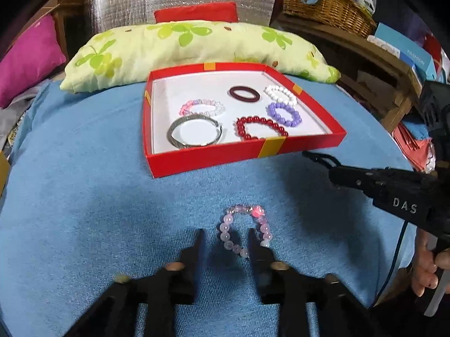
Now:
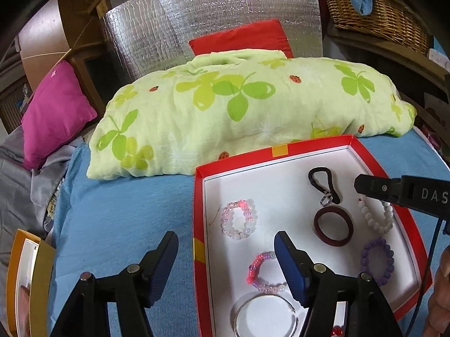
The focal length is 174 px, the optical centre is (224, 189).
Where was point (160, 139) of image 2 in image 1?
[129, 54]
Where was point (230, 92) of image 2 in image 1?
[182, 30]
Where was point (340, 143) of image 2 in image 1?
[257, 68]
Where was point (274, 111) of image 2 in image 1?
[209, 43]
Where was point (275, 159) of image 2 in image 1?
[205, 72]
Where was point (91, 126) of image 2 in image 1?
[57, 71]
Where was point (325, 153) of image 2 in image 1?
[244, 73]
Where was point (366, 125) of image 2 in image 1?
[280, 62]
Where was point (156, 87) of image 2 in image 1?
[130, 30]
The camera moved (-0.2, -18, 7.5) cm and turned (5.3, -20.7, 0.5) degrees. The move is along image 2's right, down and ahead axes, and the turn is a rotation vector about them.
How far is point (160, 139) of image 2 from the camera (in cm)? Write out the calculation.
Same point in image 1: (129, 54)
Lens distortion: too large to triangulate
Depth by eye ≈ 24.3 cm
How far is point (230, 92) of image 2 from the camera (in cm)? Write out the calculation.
Same point in image 1: (182, 30)
Lens distortion: too large to triangulate
Depth by eye ≈ 22.1 cm
